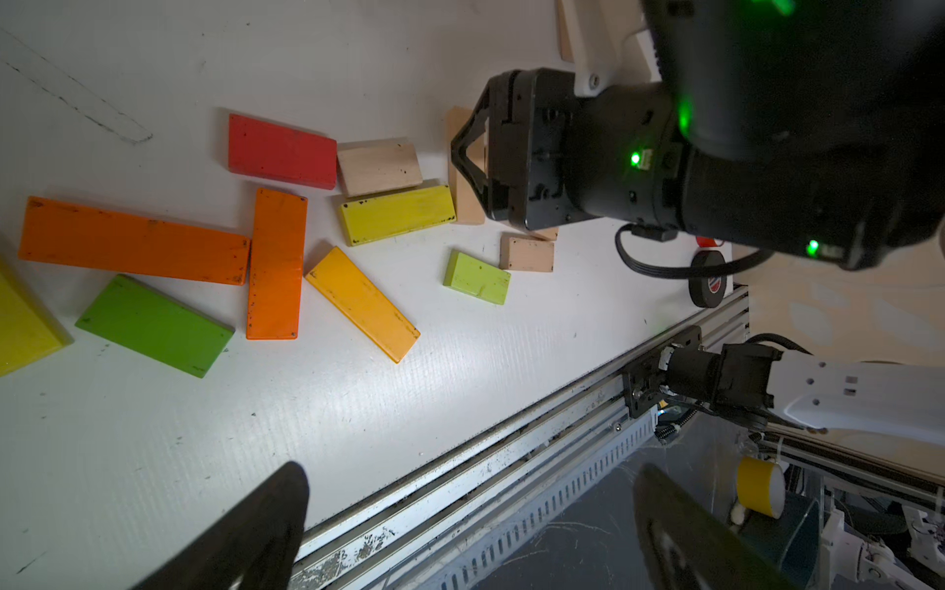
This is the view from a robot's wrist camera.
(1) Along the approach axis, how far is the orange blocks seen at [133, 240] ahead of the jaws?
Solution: 105 mm
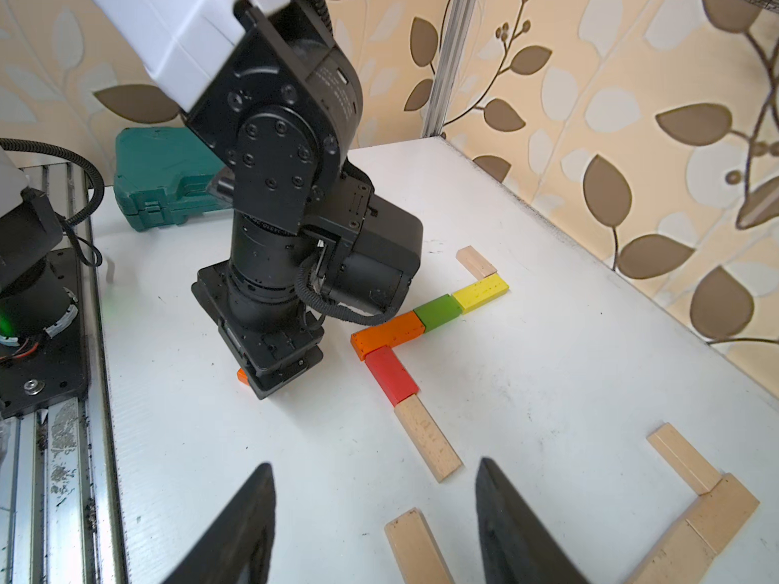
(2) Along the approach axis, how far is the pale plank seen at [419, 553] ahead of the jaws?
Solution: 91 mm
